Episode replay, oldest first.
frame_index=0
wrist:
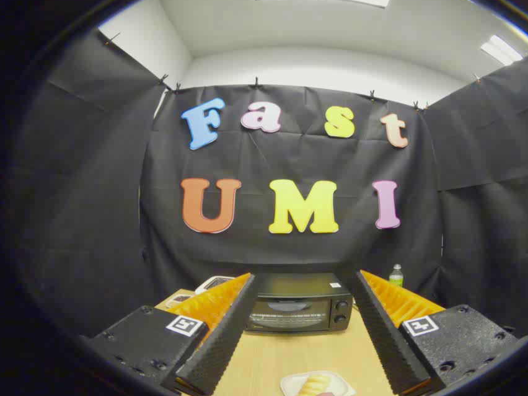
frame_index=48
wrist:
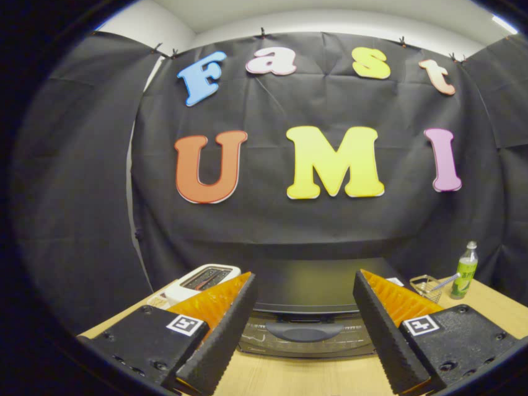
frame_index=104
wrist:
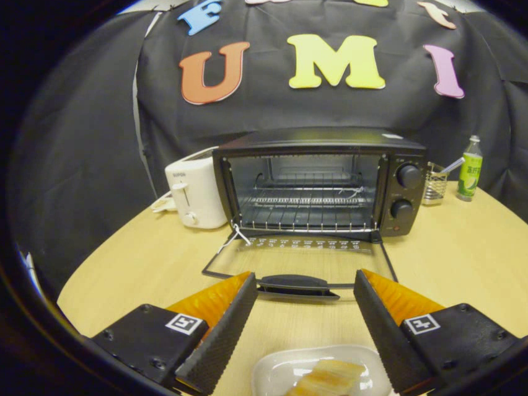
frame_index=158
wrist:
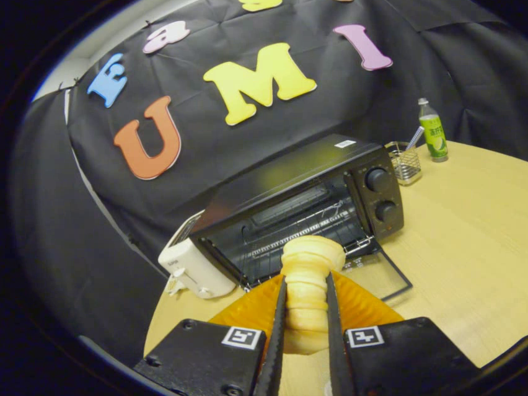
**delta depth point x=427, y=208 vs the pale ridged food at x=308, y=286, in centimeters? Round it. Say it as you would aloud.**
eighteen centimetres

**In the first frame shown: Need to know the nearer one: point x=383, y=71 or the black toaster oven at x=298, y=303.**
the black toaster oven at x=298, y=303

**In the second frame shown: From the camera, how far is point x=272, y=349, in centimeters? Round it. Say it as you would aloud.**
twenty-eight centimetres

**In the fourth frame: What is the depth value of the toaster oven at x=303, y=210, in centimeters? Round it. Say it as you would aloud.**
forty-eight centimetres

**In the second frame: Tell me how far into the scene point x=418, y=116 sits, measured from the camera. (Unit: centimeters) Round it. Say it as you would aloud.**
sixty centimetres

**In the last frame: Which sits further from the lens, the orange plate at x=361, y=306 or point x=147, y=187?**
point x=147, y=187

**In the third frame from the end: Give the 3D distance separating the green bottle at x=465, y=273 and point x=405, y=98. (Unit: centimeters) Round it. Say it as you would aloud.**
eighty-three centimetres

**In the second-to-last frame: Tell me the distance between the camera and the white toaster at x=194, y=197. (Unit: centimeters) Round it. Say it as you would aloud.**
thirty-nine centimetres

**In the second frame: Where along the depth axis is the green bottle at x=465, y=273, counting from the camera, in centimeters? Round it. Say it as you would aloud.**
twenty-eight centimetres

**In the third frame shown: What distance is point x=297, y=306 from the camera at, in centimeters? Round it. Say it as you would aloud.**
twenty-two centimetres

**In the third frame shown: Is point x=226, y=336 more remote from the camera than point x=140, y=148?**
nope

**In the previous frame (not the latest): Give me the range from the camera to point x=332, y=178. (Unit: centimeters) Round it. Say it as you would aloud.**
forty-eight centimetres

